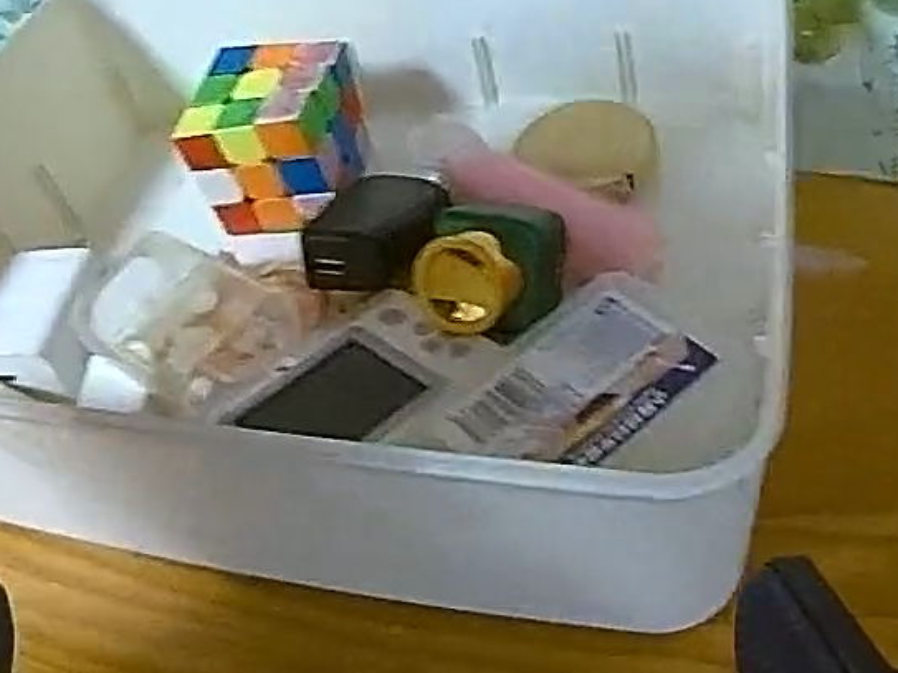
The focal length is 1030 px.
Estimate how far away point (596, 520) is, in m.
0.204
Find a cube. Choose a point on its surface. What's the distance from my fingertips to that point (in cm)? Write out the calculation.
Where the fingertips would meet: pixel (387, 575), depth ≈ 12.9 cm
Cube: pixel (265, 134), depth ≈ 36.7 cm
Ahead = object depth − fingertip depth = 36.7 − 12.9 = 23.8 cm
Right of the fingertips ≈ -4.2 cm
Down from the fingertips ≈ -9.4 cm
Distance = √(ahead² + right² + down²) = √(23.8² + (-4.2)² + (-9.4)²) = 25.9 cm
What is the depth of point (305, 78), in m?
0.377
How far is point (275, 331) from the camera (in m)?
0.337
